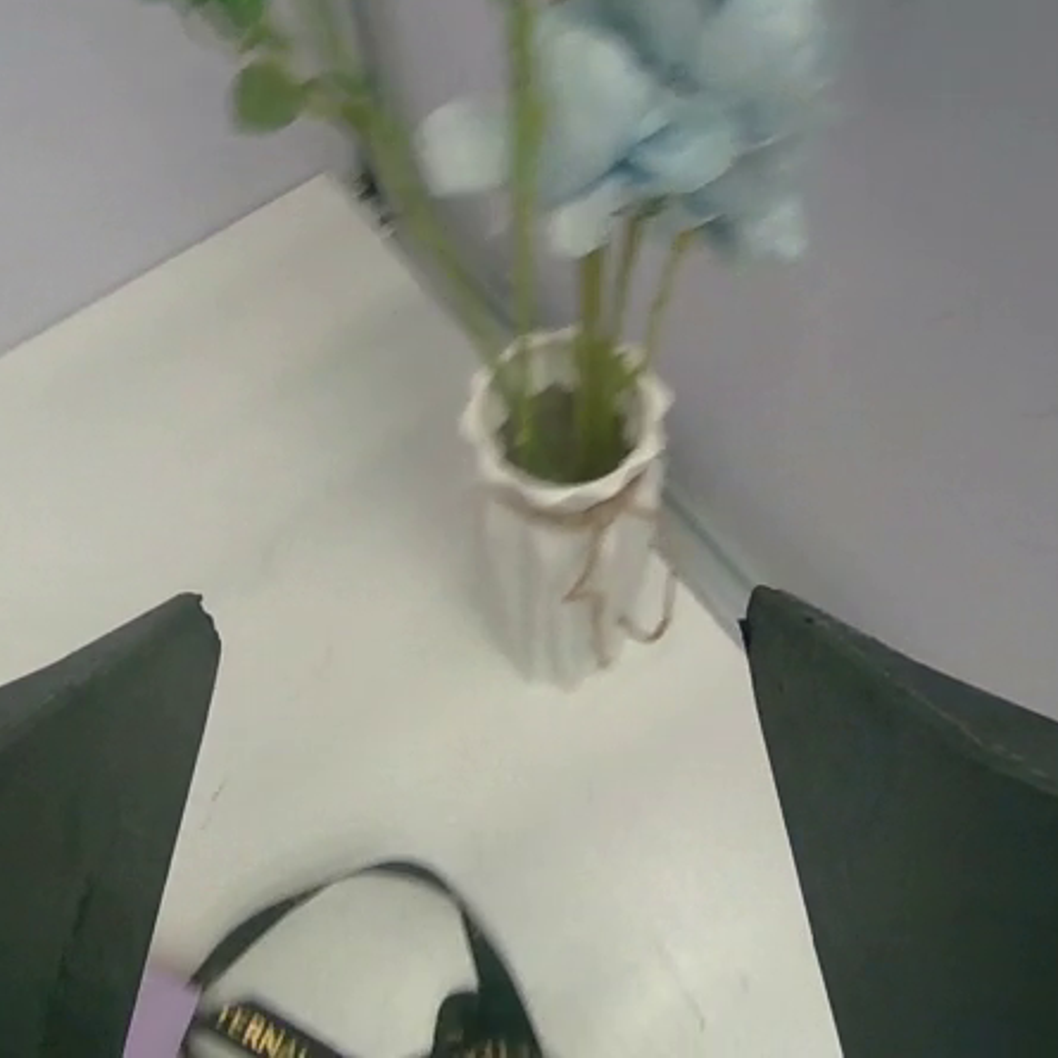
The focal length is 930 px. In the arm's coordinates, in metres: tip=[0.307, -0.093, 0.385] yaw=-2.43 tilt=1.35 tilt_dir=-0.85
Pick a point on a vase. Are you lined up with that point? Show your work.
Vase: pixel (567, 557)
Where the gripper would land, going straight down: (543, 857)
Gap right in the picture ≈ 0.017 m
Gap up in the picture ≈ 0.086 m
Picture right, in the arm's axes = (cos(yaw), sin(yaw)) = (cos(-2.43), sin(-2.43)) = (-0.757, -0.653)
Picture up, in the arm's axes = (-sin(yaw), cos(yaw)) = (0.653, -0.757)
Move = gap right · picture right + gap up · picture up = 0.017 · (-0.757, -0.653) + 0.086 · (0.653, -0.757) = (0.043, -0.076) m
Target = tip + move = (0.307, -0.093) + (0.043, -0.076) = (0.350, -0.169) m
Distance to move = √(0.043² + (-0.076)²) = 0.087 m
Lined up (within 0.02 m)? 0.087 ≥ 0.02, so no
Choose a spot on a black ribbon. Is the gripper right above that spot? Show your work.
Black ribbon: pixel (481, 1023)
Where the gripper would land, going straight down: (543, 857)
Gap right in the picture ≈ -0.032 m
Gap up in the picture ≈ -0.077 m
Picture right, in the arm's axes = (cos(yaw), sin(yaw)) = (cos(-2.43), sin(-2.43)) = (-0.757, -0.653)
Picture up, in the arm's axes = (-sin(yaw), cos(yaw)) = (0.653, -0.757)
Move = gap right · picture right + gap up · picture up = -0.032 · (-0.757, -0.653) + (-0.077) · (0.653, -0.757) = (-0.026, 0.079) m
Target = tip + move = (0.307, -0.093) + (-0.026, 0.079) = (0.281, -0.014) m
Distance to move = √((-0.026)² + 0.079²) = 0.083 m
Lined up (within 0.02 m)? 0.083 ≥ 0.02, so no
